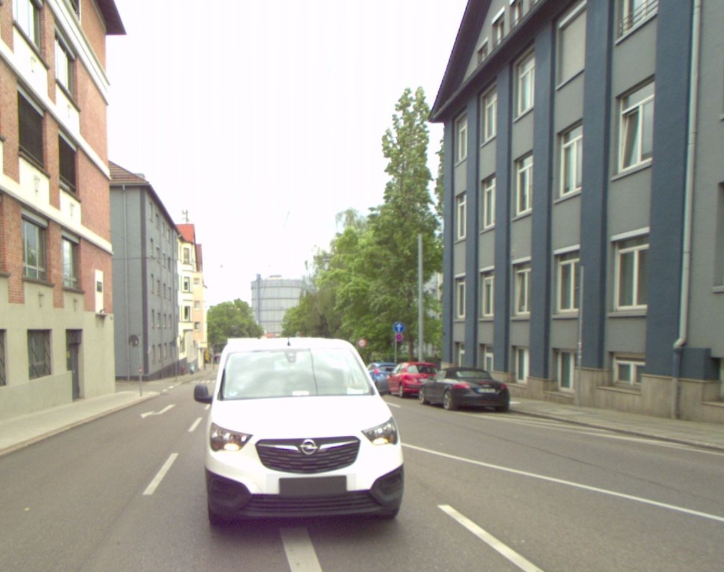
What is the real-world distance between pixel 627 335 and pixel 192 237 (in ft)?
214

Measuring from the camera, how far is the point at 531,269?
76.5 ft

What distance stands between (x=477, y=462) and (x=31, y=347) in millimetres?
13795

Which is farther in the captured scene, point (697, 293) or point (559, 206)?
point (559, 206)

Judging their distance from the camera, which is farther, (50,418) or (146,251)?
(146,251)

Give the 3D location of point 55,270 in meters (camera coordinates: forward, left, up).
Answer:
(18.46, 10.73, 0.66)

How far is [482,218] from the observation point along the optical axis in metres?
27.2

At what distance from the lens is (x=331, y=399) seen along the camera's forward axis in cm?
664

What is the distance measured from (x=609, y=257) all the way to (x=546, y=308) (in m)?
3.36

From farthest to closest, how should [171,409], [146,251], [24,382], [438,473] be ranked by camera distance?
[146,251] > [171,409] > [24,382] > [438,473]

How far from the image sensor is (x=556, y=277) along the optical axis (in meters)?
21.2

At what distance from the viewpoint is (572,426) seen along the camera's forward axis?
1543cm

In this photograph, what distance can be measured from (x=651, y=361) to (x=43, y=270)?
17.9 meters

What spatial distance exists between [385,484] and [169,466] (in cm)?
526

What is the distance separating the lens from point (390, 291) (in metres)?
43.7

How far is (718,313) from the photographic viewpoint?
14630 millimetres

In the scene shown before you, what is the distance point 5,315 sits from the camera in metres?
14.1

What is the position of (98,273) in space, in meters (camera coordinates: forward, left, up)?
(24.25, 11.93, 0.69)

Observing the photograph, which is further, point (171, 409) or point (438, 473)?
point (171, 409)

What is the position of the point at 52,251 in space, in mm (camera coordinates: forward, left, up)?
(18182, 10646, 1275)

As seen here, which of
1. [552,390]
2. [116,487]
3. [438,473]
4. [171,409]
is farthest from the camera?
[552,390]

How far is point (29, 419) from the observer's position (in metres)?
14.4

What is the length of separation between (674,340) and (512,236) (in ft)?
31.0
